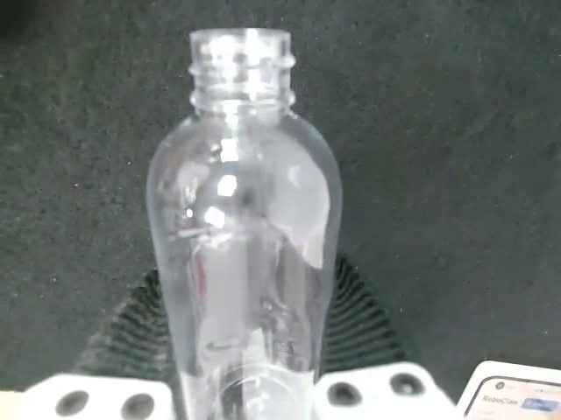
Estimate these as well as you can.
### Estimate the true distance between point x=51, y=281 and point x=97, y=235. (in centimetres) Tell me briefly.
Somewhere around 3.4 cm.

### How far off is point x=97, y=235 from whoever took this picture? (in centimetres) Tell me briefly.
The depth is 18.9 cm.

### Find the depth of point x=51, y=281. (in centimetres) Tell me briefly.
That's 19.5 cm.

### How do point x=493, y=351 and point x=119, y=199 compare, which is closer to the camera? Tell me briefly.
I'd say point x=119, y=199.

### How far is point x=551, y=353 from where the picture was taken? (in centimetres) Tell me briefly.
23.8 cm from the camera.

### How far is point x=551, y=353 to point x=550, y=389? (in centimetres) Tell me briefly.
approx 3.2 cm

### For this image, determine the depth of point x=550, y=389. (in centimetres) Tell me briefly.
Close to 25.0 cm.

